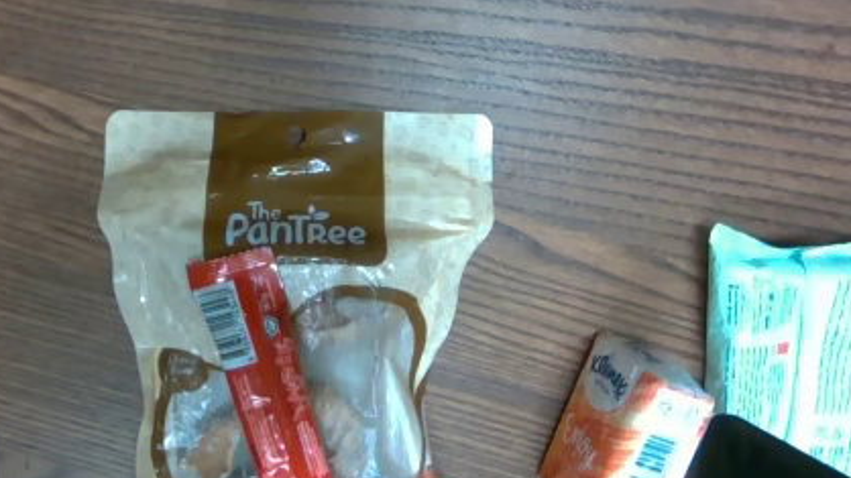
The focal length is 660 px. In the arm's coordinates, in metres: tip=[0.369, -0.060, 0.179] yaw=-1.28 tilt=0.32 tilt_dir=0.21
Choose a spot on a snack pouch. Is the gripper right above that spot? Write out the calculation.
Snack pouch: at (290, 200)
Where the gripper would land: (321, 251)
Gap right in the picture ~ -0.011 m
Gap up in the picture ~ 0.018 m
Picture right, in the arm's axes = (cos(yaw), sin(yaw)) = (cos(-1.28), sin(-1.28)) = (0.287, -0.958)
Picture up, in the arm's axes = (-sin(yaw), cos(yaw)) = (0.958, 0.287)
Move = gap right * picture right + gap up * picture up = -0.011 * (0.287, -0.958) + 0.018 * (0.958, 0.287) = (0.014, 0.016) m
Goal = tip + move = (0.369, -0.060) + (0.014, 0.016) = (0.383, -0.044) m
Length of the move = sqrt(0.014**2 + 0.016**2) = 0.021 m
Lined up (within 0.02 m)? 0.021 >= 0.02, so no
